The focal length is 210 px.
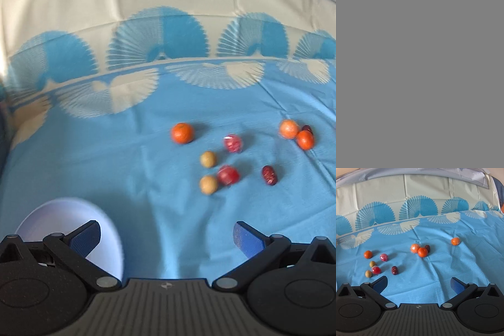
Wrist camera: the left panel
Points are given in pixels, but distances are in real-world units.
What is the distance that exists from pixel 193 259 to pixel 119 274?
0.094 m

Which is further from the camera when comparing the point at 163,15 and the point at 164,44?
the point at 164,44

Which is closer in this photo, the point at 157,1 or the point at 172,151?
the point at 172,151

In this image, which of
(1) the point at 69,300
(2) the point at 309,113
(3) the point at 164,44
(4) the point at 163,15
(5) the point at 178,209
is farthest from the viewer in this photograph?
(3) the point at 164,44

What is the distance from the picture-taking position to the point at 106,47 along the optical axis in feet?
1.423

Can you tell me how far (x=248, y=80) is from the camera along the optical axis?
45.6cm

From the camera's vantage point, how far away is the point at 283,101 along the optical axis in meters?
0.402

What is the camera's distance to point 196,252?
245 mm

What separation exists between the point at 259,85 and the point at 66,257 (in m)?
0.514

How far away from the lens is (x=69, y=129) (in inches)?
16.15

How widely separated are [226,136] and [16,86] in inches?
21.11

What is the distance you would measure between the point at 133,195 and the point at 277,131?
292 millimetres

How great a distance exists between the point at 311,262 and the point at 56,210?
12.50 inches

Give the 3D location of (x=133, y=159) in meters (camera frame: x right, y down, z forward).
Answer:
(-0.059, -0.015, 0.347)

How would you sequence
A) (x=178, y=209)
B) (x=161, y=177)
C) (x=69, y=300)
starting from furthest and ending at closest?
(x=161, y=177), (x=178, y=209), (x=69, y=300)

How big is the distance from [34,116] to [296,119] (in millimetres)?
648

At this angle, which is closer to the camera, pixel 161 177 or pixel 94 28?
pixel 161 177

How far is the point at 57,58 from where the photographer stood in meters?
0.408

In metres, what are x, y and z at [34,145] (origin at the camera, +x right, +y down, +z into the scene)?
(-0.305, -0.052, 0.396)

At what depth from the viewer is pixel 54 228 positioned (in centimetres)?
27.0

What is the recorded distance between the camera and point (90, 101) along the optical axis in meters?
0.456

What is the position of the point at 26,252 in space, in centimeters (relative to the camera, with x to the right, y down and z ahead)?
(-6.1, 3.6, 6.7)

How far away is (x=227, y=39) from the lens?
0.477 m
